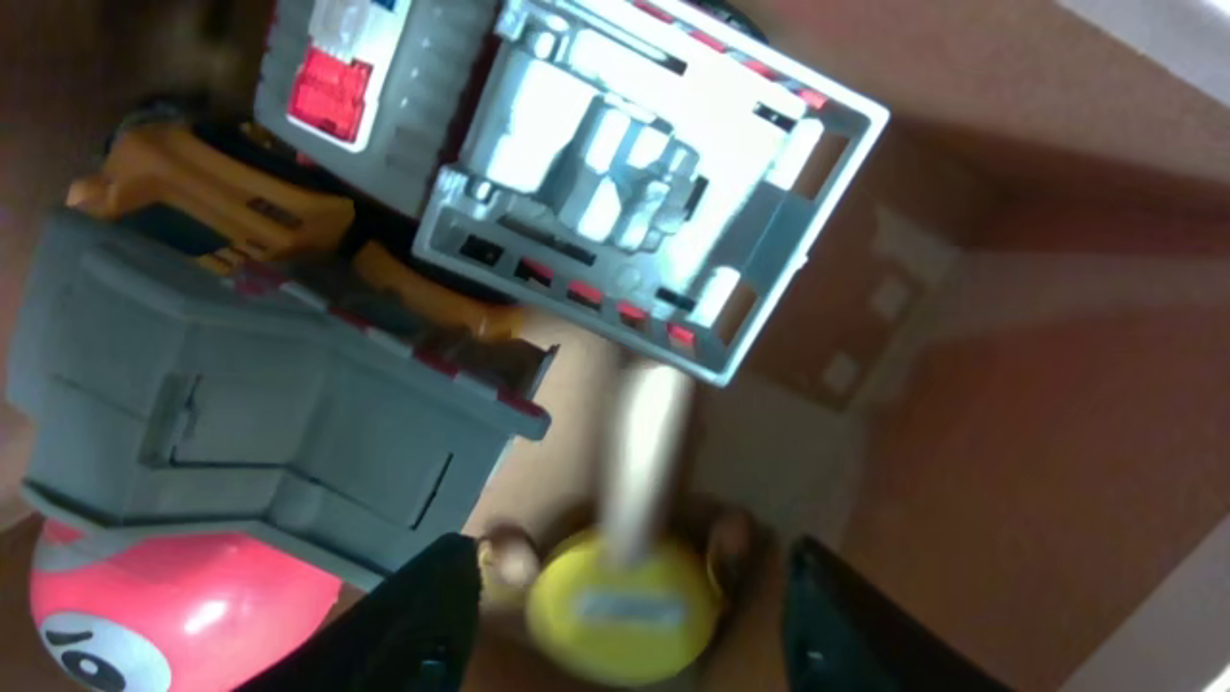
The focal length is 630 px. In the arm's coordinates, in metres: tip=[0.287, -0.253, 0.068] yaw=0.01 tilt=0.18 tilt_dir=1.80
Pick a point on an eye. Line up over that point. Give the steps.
Eye: pixel (108, 656)
Going straight down, the gripper lands at: (627, 398)
Gap right in the image ≈ -0.090 m
Gap up in the image ≈ -0.025 m
Image right, in the arm's axes = (cos(yaw), sin(yaw)) = (cos(0.01), sin(0.01)) = (1.000, 0.010)
Image up, in the arm's axes = (-sin(yaw), cos(yaw)) = (-0.010, 1.000)
Move = gap right × image right + gap up × image up = -0.090 × (1.000, 0.010) + (-0.025) × (-0.010, 1.000) = (-0.090, -0.026) m
Goal = tip + move = (0.287, -0.253) + (-0.090, -0.026) = (0.197, -0.279) m
Distance to move = √((-0.090)² + (-0.026)²) = 0.094 m
Already lined up (within 0.02 m)? 0.094 ≥ 0.02, so no
